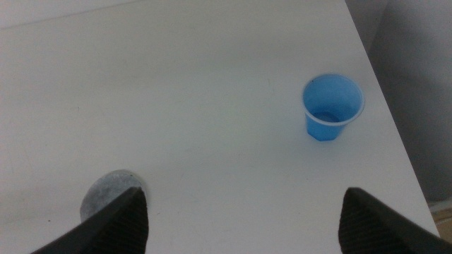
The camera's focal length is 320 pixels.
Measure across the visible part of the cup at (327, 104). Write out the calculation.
Real size ≈ 7.4 cm
Endpoints: (307, 125), (351, 80)
Apparent size = √((351 − 307)² + (125 − 80)²) = 63 px
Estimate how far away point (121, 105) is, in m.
0.501
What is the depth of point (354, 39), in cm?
49.7
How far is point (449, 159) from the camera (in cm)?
57.8
